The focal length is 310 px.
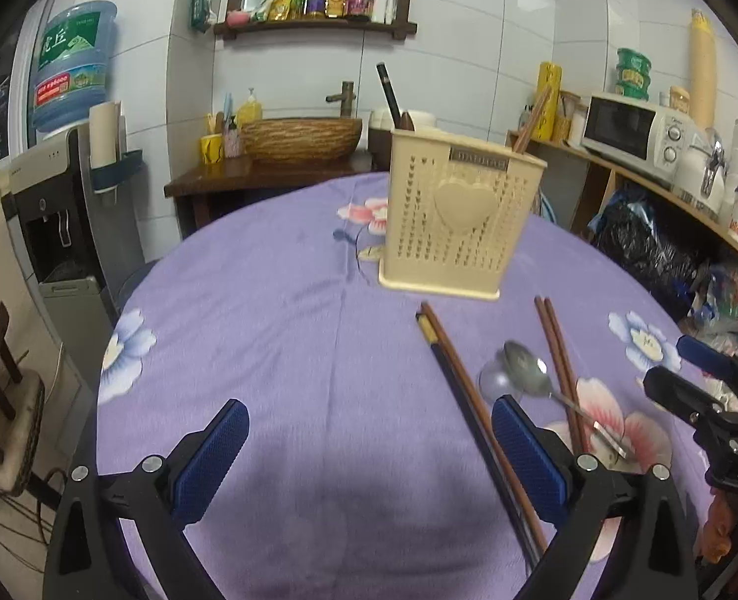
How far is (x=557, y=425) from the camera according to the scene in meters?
0.181

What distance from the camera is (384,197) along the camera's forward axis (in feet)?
1.782

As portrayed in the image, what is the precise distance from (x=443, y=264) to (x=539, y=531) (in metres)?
0.242

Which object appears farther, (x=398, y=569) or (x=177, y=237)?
(x=177, y=237)

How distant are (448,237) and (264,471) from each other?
24.0 centimetres

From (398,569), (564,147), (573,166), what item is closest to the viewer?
(398,569)

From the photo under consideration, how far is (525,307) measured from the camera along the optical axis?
302mm

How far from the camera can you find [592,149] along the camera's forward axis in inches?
30.72

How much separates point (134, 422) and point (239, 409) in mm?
134

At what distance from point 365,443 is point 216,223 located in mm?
399

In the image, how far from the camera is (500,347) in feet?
0.815

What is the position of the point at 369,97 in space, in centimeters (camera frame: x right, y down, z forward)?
(0.3, -80.9, 101.8)

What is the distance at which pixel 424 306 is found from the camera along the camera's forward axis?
279 millimetres

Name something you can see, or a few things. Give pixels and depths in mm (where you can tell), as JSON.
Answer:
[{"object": "water dispenser", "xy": [62, 219]}, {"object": "black chopstick", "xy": [467, 402], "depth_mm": 195}, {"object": "microwave", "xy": [631, 127]}, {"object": "metal spoon", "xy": [532, 372], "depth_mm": 209}, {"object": "cream perforated utensil holder", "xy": [455, 229], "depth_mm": 263}, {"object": "purple flowered tablecloth", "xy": [270, 303], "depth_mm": 269}]

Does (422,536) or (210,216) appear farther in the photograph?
(210,216)

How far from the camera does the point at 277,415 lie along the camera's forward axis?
0.178 metres

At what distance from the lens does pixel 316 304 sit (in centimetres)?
27.3

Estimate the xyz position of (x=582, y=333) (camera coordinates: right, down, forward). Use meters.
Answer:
(0.236, 0.034, 0.273)
